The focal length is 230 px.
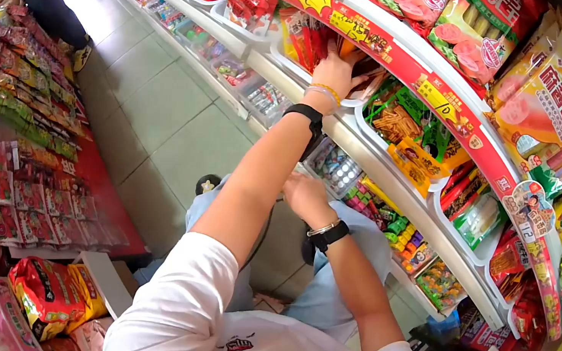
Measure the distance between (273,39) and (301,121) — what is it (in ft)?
0.919

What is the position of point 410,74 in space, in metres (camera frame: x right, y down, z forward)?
(0.165, -0.126, 0.243)

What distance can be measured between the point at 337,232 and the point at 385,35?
0.985 feet

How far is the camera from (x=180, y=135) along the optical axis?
1.020 m

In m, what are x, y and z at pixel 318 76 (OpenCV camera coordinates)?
(0.072, -0.185, 0.405)

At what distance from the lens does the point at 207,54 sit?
776 mm

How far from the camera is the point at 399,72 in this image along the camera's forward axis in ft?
0.828

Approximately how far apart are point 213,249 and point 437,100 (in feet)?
1.017

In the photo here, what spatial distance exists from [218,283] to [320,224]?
20.9 centimetres

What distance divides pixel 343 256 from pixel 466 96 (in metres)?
0.296

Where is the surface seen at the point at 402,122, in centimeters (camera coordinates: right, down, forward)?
(23.8, -10.1, 40.5)

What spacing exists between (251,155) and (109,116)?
112.2cm

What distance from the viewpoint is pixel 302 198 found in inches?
15.19

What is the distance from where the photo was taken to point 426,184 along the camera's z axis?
356mm

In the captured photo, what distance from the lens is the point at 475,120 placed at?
0.680 feet

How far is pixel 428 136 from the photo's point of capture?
39.3cm

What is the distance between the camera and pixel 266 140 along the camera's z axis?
303 mm

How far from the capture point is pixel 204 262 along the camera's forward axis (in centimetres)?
20.3
